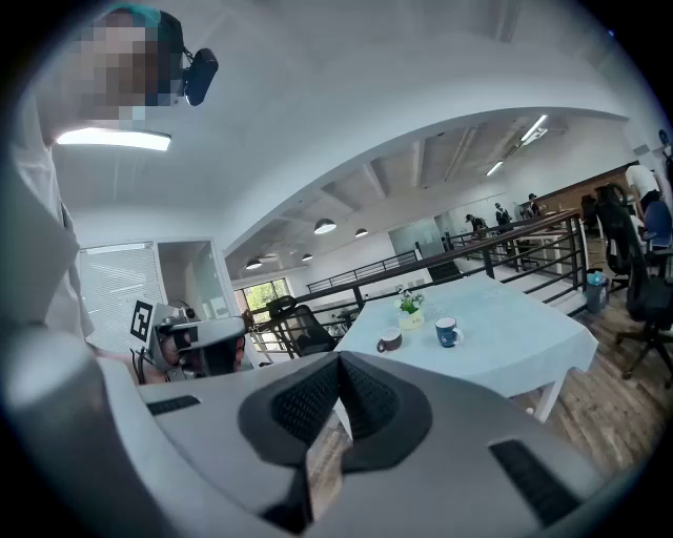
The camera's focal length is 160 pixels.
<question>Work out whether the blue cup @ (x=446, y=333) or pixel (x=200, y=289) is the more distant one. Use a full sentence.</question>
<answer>As for the blue cup @ (x=446, y=333) and pixel (x=200, y=289), the farther away is pixel (x=200, y=289).</answer>
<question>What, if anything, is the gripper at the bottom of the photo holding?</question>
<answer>The gripper is not holding anything.</answer>
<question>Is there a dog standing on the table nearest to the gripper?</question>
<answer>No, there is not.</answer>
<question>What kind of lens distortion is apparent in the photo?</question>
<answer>Wide-angle fisheye distortion with dark corners.</answer>
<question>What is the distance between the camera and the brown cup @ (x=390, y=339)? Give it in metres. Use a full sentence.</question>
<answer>Looking through the camera, the brown cup @ (x=390, y=339) is about 0.63 m away.</answer>
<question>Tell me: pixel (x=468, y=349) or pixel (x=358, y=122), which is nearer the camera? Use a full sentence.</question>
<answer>Between pixel (x=468, y=349) and pixel (x=358, y=122), the one that comes first in depth is pixel (x=468, y=349).</answer>
